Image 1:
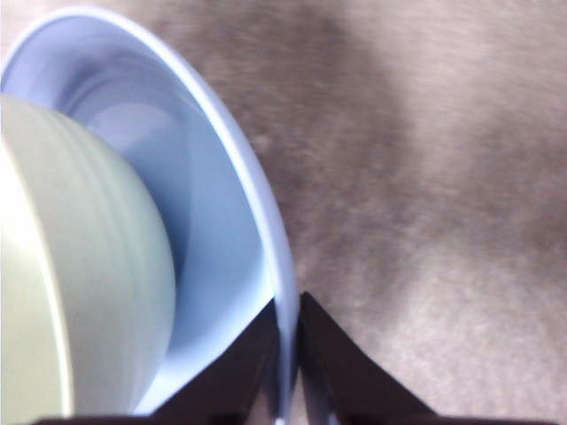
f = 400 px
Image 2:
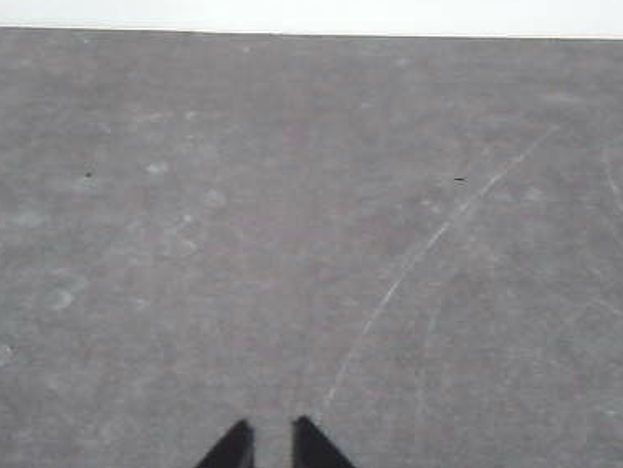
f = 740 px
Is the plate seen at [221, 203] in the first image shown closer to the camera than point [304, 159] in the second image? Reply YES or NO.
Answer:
YES
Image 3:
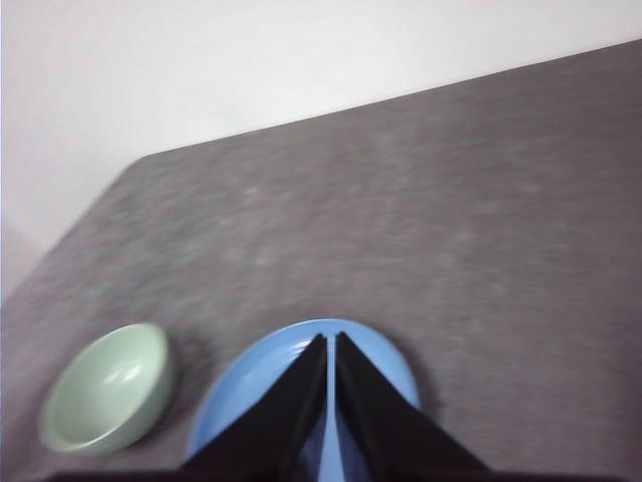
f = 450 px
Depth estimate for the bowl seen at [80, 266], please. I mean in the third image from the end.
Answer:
94 millimetres
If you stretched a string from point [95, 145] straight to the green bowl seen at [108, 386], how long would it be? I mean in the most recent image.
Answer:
724 millimetres
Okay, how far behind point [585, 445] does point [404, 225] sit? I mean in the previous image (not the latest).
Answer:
130 millimetres
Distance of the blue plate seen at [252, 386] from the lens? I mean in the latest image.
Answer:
426 millimetres
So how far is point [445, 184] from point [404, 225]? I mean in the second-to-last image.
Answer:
62 millimetres
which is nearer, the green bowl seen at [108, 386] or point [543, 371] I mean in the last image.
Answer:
point [543, 371]
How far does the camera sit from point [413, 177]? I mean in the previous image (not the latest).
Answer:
466 millimetres
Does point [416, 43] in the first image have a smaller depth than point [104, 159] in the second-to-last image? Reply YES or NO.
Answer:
YES
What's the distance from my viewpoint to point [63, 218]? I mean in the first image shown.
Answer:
94 millimetres
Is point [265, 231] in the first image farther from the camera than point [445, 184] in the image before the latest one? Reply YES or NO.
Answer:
NO
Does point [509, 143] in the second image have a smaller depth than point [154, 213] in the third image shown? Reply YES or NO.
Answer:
YES
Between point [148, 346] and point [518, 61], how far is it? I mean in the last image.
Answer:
618 millimetres
